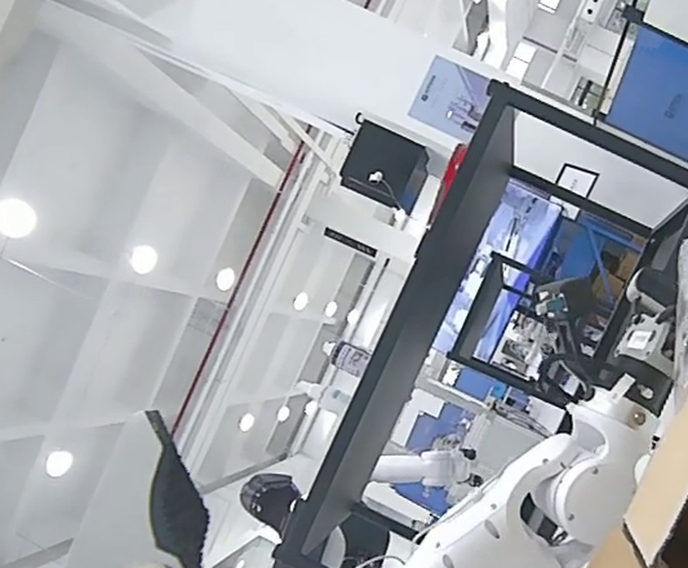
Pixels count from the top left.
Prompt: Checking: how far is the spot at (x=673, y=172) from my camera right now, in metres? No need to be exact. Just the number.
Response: 0.83

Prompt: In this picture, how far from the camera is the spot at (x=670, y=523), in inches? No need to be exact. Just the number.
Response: 12

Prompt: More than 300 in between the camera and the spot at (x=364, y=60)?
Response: Nope.

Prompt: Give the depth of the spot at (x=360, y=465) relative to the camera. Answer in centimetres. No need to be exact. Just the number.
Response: 106

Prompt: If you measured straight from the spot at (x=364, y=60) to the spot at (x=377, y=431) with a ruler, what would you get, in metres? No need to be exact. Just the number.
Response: 3.39

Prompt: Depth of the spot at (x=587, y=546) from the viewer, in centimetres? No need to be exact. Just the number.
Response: 49

